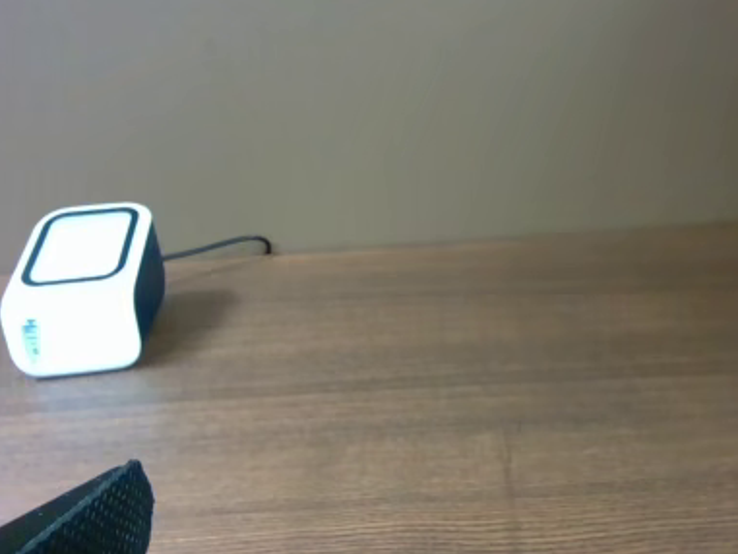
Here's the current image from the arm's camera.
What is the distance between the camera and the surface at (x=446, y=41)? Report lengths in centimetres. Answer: 54.3 cm
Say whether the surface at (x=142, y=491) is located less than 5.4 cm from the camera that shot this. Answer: No
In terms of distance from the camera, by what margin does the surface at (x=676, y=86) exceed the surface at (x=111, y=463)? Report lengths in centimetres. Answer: 15.8 cm
